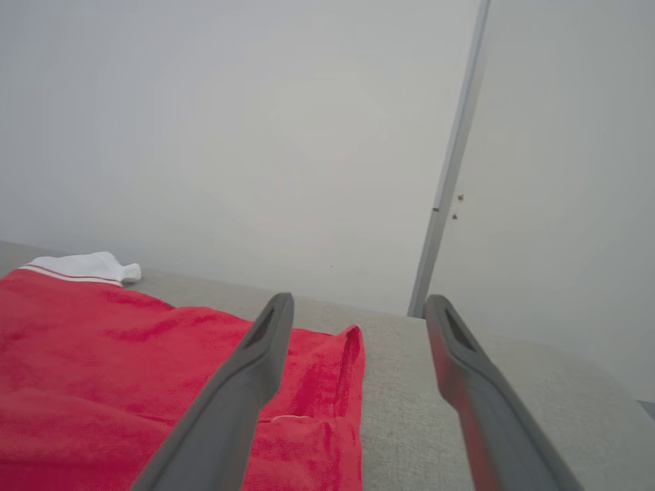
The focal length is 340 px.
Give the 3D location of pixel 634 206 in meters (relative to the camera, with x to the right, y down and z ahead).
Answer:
(0.521, -0.066, 0.517)

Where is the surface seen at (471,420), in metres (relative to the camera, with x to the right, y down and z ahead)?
(0.030, 0.037, 0.068)

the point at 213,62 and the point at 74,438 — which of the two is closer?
the point at 74,438

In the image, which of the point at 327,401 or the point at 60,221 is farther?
the point at 60,221

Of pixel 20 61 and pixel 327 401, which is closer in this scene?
pixel 327 401

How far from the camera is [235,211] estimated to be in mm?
583

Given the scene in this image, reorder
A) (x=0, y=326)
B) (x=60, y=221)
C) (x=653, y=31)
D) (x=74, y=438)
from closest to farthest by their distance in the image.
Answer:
1. (x=74, y=438)
2. (x=0, y=326)
3. (x=653, y=31)
4. (x=60, y=221)

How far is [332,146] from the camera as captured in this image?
527 millimetres

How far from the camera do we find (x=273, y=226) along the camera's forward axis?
1.913 feet

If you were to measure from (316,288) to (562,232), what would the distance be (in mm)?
447

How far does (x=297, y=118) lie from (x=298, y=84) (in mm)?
49

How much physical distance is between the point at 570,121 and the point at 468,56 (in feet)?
0.66

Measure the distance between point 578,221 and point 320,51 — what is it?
51.0 cm

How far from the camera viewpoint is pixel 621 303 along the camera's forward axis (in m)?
0.58

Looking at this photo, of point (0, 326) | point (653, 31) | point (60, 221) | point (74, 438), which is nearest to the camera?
point (74, 438)

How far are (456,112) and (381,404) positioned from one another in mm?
421

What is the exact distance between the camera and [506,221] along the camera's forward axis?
0.57 meters

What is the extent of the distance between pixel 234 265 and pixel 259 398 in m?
0.56

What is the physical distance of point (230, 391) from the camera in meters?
0.07

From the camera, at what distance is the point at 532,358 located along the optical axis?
36.6 centimetres

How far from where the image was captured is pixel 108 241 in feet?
2.08

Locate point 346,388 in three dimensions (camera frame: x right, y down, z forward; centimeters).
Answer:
(1.6, 11.9, 27.8)

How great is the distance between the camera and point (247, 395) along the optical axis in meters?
0.08
